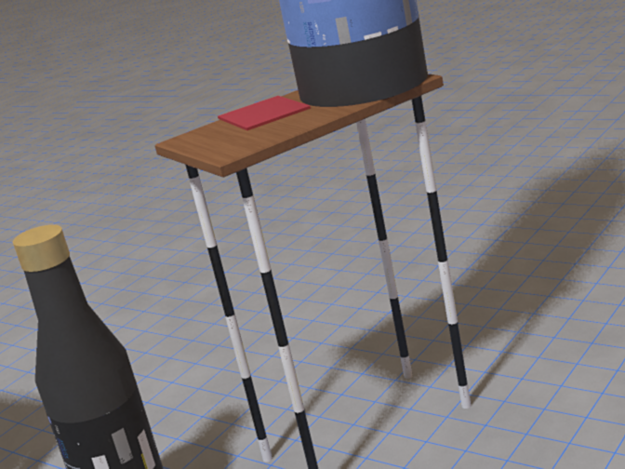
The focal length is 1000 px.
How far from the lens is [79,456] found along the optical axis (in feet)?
2.079

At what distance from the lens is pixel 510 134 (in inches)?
50.73

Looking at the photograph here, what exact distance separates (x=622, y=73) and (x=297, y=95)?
0.882 meters

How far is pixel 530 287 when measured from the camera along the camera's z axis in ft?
2.972

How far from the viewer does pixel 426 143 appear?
670 mm

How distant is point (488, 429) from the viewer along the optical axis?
724mm

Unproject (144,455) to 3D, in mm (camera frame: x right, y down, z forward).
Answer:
(-110, 144, 651)

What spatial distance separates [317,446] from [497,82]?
0.902m

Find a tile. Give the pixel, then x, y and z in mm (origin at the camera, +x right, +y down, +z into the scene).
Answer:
(263, 113), at (-32, -79, 652)

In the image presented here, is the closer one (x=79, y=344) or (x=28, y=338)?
(x=79, y=344)

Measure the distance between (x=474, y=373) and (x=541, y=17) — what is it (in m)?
1.193

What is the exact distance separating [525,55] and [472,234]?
676mm

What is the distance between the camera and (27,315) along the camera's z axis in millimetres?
1068

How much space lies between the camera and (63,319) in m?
0.610

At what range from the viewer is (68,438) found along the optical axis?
0.630 meters

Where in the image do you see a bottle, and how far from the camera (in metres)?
[82,366], 0.613 metres

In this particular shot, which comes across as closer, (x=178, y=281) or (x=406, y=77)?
(x=406, y=77)

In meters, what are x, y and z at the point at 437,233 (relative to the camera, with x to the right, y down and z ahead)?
(0.087, -0.001, 0.696)

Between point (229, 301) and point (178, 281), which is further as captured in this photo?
point (178, 281)
